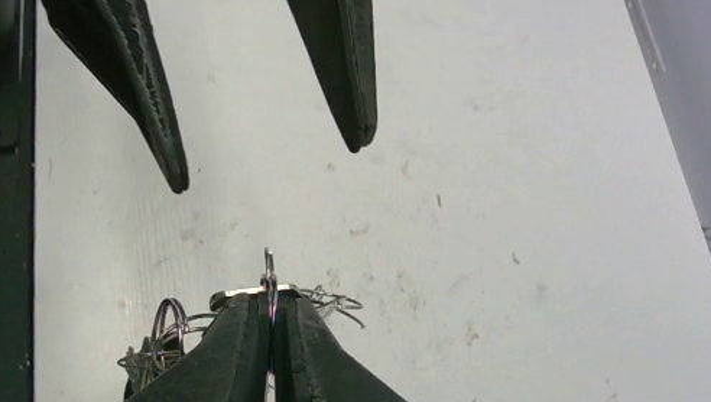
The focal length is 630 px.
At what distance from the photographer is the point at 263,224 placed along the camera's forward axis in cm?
49.5

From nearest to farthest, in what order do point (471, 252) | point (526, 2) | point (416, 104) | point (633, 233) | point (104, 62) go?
point (104, 62)
point (471, 252)
point (416, 104)
point (633, 233)
point (526, 2)

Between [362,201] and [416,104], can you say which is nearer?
[362,201]

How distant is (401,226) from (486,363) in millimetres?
137

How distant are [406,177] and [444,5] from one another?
0.738 ft

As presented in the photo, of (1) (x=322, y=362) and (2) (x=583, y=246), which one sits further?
(2) (x=583, y=246)

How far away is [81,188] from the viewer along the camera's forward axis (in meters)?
0.44

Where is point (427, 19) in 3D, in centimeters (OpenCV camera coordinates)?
(7.2, -18.8, 67.3)

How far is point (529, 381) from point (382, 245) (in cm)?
17.6

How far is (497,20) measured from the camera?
2.382ft

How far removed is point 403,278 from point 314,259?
3.29 inches

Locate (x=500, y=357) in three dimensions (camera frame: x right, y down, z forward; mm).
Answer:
(124, 136, 553)

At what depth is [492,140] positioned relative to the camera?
65.0 cm

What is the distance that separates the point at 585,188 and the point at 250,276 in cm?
39.1

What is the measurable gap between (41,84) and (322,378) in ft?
1.46

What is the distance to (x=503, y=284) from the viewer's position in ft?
1.92

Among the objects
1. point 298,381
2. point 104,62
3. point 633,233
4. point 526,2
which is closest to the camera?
point 298,381

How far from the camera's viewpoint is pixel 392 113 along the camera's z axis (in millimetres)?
602

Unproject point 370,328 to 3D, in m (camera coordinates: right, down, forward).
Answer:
(0.011, 0.103, 0.504)

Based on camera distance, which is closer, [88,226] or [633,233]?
[88,226]

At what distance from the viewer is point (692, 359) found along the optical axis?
0.67m

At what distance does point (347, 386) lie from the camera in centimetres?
8.8

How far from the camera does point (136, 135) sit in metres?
0.47
